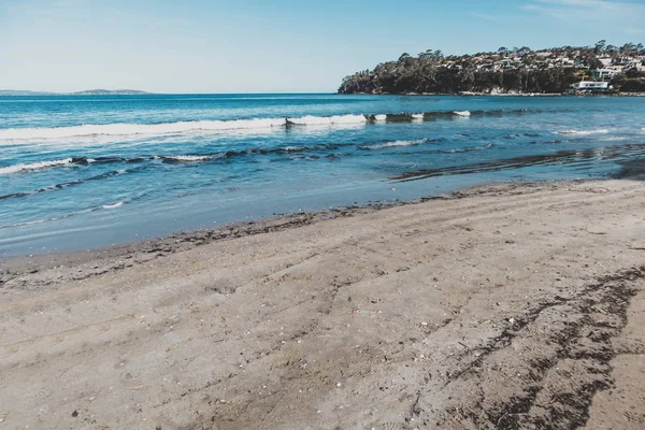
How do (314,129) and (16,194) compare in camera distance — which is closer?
(16,194)

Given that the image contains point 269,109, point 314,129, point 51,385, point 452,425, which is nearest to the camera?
point 452,425

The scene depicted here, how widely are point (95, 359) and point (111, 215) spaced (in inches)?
274

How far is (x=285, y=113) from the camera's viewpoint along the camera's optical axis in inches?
2445

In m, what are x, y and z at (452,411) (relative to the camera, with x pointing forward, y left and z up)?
(3.49, -1.13, -1.71)

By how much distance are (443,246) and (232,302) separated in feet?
13.1

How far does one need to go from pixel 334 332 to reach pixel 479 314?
1.85 meters

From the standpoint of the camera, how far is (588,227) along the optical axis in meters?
8.20

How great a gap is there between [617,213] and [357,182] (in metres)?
7.59

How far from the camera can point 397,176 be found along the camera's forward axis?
1500 cm

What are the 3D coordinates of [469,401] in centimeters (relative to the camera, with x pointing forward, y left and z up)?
(360, -132, -168)

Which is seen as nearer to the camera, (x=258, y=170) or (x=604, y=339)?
(x=604, y=339)

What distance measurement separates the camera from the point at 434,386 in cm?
380

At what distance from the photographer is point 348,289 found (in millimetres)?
5773

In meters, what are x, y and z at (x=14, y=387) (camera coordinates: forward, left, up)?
(3.94, 3.03, -1.70)

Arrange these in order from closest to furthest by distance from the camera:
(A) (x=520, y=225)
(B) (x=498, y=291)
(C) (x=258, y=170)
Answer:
(B) (x=498, y=291) → (A) (x=520, y=225) → (C) (x=258, y=170)

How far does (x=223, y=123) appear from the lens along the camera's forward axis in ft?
123

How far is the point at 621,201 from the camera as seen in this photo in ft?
33.9

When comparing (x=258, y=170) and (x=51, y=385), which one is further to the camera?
(x=258, y=170)

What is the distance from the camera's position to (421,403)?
360 cm

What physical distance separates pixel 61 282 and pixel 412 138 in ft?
80.2

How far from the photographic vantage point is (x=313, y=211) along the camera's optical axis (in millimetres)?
10586

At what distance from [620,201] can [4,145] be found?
1241 inches
